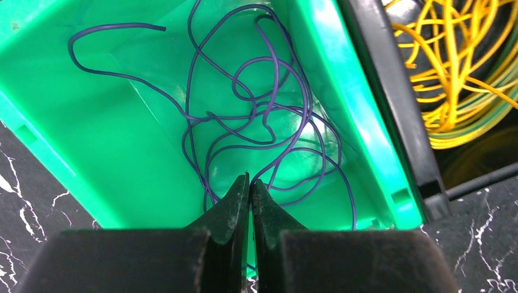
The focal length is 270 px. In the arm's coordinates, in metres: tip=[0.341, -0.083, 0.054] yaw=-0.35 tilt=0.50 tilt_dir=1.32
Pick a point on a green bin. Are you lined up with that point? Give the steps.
Green bin: pixel (99, 127)
Where the gripper would land: (253, 157)
Offset right in the picture ≈ -0.070 m
Offset up in the picture ≈ 0.034 m
Picture right, in the arm's axes = (cos(yaw), sin(yaw)) = (cos(-0.35), sin(-0.35)) = (0.939, -0.343)
Picture up, in the arm's axes = (-sin(yaw), cos(yaw)) = (0.343, 0.939)
Move = offset right × picture right + offset up × picture up = -0.070 × (0.939, -0.343) + 0.034 × (0.343, 0.939) = (-0.054, 0.056) m
New position = tip + move = (0.341, -0.083) + (-0.054, 0.056) = (0.287, -0.027) m
Length of the move = √((-0.054)² + 0.056²) = 0.078 m
Lined up (within 0.02 m)? 0.078 ≥ 0.02, so no
